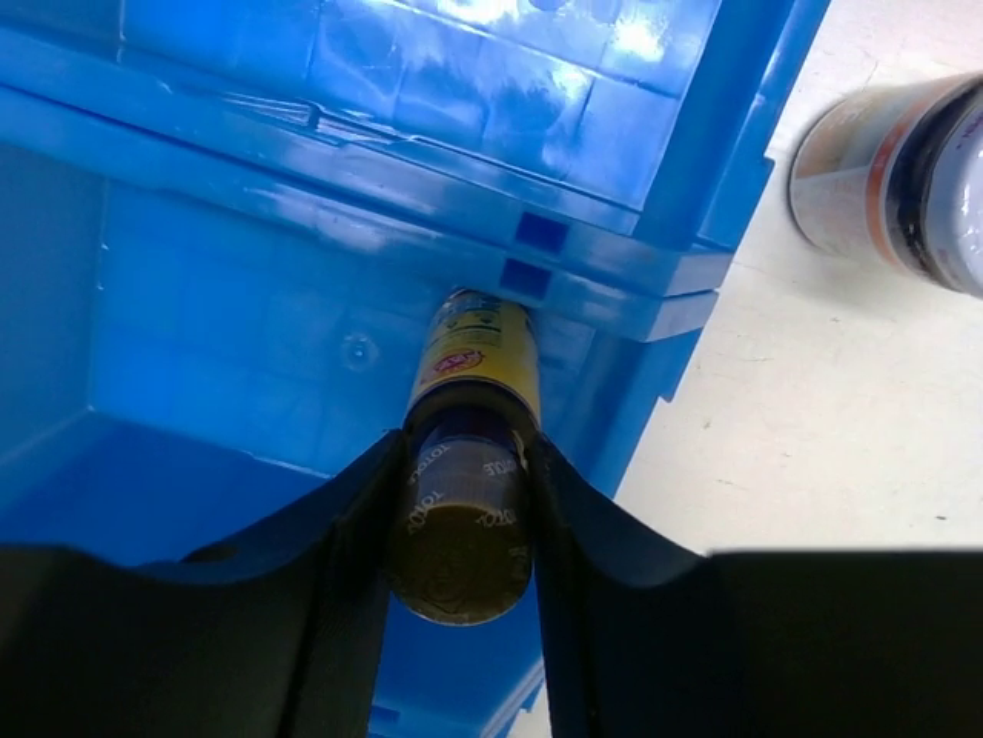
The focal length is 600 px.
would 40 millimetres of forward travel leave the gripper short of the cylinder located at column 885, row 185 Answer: Yes
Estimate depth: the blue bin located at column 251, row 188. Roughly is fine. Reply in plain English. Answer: The depth of the blue bin located at column 251, row 188 is 130 millimetres.
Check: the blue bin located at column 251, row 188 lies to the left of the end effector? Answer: Yes
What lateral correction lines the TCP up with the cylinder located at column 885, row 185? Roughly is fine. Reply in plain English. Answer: The left-right offset of the cylinder located at column 885, row 185 with respect to the end effector is 120 millimetres to the right.
